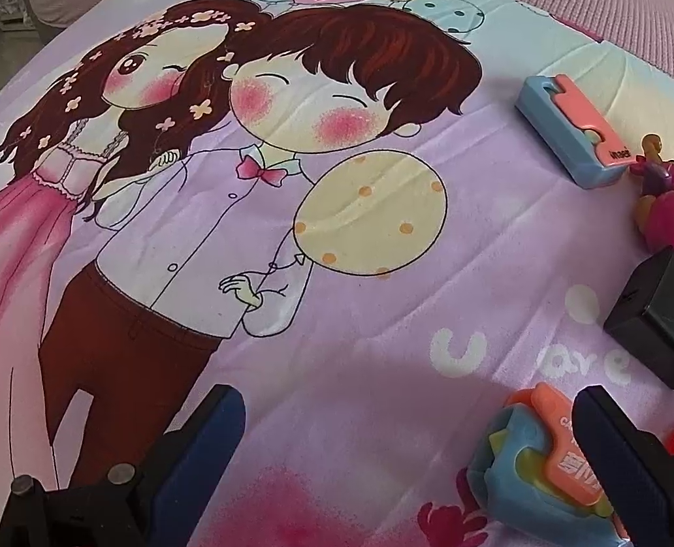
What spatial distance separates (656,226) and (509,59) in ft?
0.47

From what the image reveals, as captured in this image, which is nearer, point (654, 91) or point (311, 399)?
point (311, 399)

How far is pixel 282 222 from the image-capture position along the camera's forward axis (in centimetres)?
17.0

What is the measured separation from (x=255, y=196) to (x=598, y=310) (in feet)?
0.52

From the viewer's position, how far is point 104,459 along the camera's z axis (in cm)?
12.6

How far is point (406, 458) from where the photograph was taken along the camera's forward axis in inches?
4.92

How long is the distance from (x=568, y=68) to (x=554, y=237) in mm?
142

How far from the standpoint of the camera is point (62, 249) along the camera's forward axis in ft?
0.55

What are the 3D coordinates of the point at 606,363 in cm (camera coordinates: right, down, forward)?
(10.9, 3.7, 13.4)

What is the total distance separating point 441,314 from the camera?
148 millimetres

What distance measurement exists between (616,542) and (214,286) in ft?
0.58

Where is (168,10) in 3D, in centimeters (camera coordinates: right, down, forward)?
(-14.4, -20.4, 24.8)

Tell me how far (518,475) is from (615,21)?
0.42 metres

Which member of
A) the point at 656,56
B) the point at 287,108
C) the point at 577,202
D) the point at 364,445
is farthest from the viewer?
the point at 656,56

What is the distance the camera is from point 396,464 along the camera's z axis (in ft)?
0.41

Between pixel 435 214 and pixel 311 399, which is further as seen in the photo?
pixel 435 214

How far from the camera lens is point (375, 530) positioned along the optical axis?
0.11 metres

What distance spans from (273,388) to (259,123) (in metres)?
0.13

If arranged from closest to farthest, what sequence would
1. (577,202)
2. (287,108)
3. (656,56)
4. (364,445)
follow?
(364,445), (577,202), (287,108), (656,56)

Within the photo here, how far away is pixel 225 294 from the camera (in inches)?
6.13

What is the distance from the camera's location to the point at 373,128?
0.608ft

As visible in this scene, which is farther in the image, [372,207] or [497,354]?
[372,207]

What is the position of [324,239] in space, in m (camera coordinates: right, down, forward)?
(-0.005, -0.014, 0.166)
